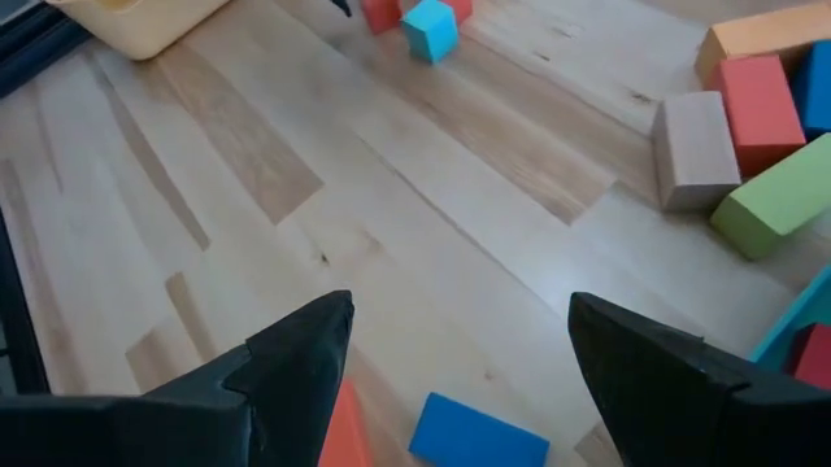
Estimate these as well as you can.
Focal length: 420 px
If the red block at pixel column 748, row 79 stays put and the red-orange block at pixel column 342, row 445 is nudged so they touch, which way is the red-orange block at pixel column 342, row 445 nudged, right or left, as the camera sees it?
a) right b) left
a
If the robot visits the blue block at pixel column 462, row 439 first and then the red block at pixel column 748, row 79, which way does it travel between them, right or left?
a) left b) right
b
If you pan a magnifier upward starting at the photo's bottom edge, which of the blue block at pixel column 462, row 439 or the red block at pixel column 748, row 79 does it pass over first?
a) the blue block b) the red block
a
